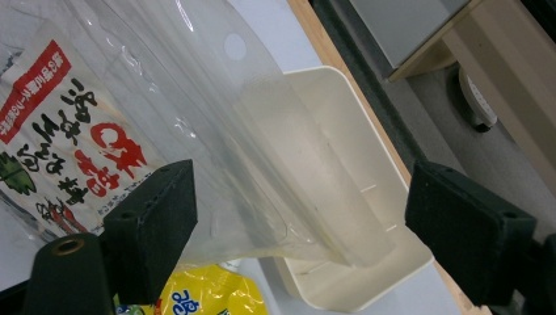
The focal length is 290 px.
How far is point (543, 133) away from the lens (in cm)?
104.3

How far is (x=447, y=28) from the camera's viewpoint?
1198 mm

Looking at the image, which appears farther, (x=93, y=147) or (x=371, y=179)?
(x=371, y=179)

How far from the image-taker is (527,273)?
61 millimetres

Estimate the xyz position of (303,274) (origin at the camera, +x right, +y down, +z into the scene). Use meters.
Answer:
(0.029, 0.131, 0.315)

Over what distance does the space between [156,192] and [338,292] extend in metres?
0.273

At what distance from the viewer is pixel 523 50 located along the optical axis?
40.56 inches

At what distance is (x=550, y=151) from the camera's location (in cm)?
104.2

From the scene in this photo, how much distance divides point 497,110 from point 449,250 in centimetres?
138.2

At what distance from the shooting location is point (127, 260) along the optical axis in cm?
6.2

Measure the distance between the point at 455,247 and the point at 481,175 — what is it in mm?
1713

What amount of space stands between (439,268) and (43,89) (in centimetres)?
48.6

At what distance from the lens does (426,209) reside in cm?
8.5

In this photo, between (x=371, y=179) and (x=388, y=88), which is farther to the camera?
(x=388, y=88)

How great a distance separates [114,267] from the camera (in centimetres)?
6.2

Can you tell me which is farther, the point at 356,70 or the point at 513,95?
the point at 356,70

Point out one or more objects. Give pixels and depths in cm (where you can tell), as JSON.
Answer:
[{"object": "tray", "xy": [331, 85], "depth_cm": 34.4}, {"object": "clear film", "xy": [217, 125]}]

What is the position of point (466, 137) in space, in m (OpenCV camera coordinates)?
(1.027, -0.108, 1.540)
